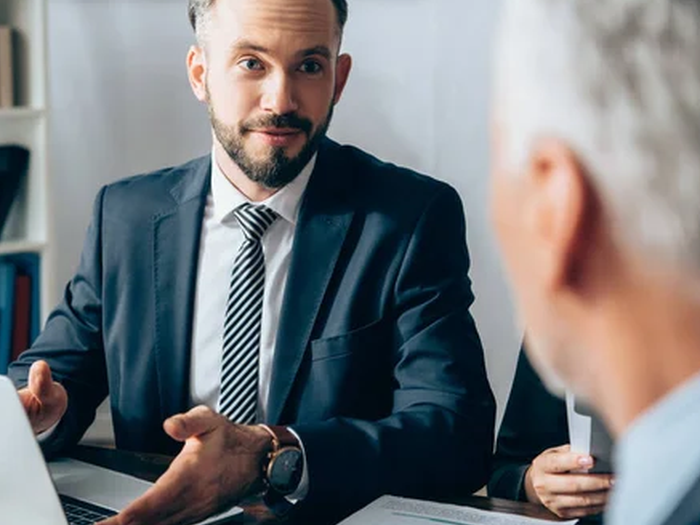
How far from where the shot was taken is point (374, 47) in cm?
342

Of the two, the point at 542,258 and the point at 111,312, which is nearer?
the point at 542,258

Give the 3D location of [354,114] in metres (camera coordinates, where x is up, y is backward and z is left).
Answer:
(0.44, -3.46, -0.01)

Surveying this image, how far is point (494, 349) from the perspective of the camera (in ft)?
11.3

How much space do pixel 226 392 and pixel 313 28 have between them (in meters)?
0.59

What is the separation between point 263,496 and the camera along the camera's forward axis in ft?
4.47

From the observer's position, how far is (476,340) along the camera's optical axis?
67.7 inches

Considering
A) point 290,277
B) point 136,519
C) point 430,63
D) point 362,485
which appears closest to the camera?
point 136,519

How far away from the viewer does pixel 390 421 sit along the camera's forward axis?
5.02ft

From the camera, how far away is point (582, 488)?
1.40 m

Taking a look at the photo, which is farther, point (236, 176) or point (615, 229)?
point (236, 176)

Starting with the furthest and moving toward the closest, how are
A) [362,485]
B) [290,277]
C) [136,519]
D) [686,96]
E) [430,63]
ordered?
[430,63] → [290,277] → [362,485] → [136,519] → [686,96]

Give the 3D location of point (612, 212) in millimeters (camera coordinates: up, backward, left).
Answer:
(26, -593, -133)

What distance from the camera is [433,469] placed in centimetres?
151

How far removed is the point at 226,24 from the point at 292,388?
598 mm

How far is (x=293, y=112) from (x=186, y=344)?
0.40 meters

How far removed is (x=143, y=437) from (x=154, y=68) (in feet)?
6.41

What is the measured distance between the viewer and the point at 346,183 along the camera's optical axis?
187 cm

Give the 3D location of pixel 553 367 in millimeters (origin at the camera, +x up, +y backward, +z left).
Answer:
(-61, -683, -119)

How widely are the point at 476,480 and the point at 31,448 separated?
2.24 ft

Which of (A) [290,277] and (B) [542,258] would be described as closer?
(B) [542,258]

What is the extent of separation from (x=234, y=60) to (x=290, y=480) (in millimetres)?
777

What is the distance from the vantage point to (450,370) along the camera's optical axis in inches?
64.9
